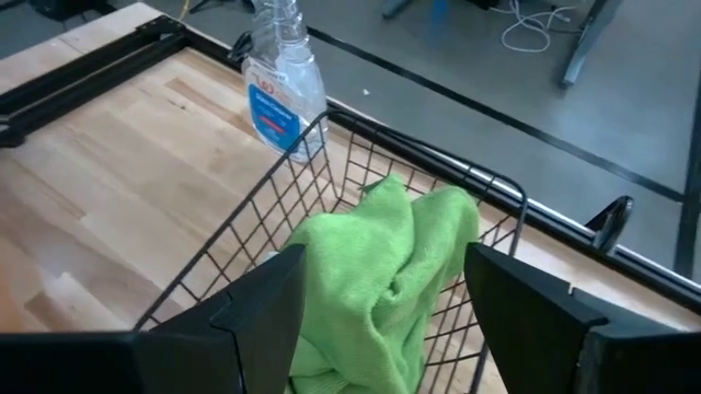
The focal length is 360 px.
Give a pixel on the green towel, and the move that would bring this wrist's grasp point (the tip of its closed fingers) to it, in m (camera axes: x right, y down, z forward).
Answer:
(382, 263), offset (0.010, 0.032, 0.166)

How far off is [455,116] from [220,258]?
5.670 ft

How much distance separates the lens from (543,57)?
7.580 feet

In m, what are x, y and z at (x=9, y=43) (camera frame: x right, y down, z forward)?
(-1.946, -0.870, 1.983)

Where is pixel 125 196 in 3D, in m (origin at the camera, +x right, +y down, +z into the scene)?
(-0.289, -0.002, 0.441)

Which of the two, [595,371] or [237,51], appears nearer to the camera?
[595,371]

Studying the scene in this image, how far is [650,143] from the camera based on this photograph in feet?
6.265

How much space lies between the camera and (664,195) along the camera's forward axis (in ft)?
5.597

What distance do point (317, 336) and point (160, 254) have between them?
238mm

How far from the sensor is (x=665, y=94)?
7.134ft

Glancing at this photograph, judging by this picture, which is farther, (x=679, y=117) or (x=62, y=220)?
(x=679, y=117)

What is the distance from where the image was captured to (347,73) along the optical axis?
6.700ft

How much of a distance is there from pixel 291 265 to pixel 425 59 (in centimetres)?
232.5

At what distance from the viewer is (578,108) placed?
2035mm

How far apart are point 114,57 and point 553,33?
9.133ft

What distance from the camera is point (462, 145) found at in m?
1.788

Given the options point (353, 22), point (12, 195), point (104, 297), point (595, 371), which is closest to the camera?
point (595, 371)

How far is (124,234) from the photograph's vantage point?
16.17 inches
